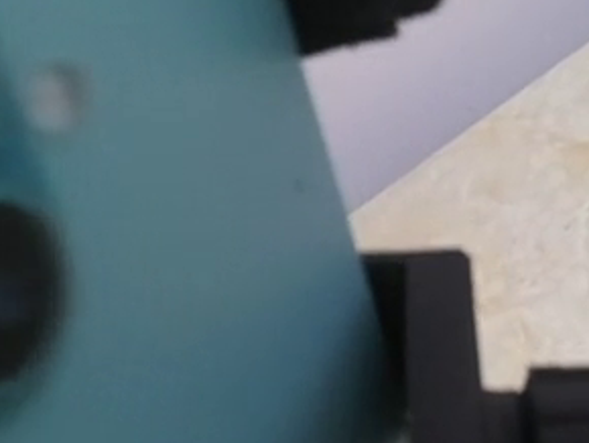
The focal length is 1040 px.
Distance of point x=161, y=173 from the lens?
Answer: Estimated at 9.7cm.
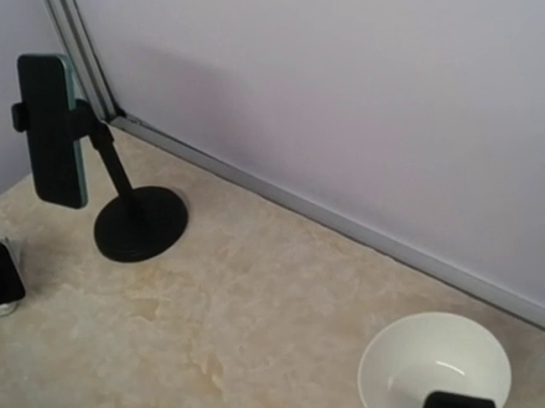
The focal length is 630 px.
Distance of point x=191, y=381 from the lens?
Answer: Estimated at 58.1cm.
